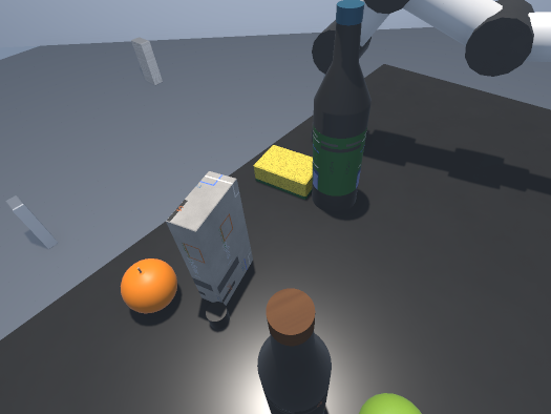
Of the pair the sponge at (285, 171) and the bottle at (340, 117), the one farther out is the sponge.
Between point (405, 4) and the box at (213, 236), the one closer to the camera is the box at (213, 236).
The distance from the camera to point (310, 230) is 53.9 cm.
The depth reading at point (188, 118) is 255.0 cm.
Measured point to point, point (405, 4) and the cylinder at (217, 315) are 48.7 cm apart.
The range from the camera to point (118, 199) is 199.3 cm.
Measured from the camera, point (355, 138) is 45.5 cm away.
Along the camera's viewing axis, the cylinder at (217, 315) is 42.6 cm out.
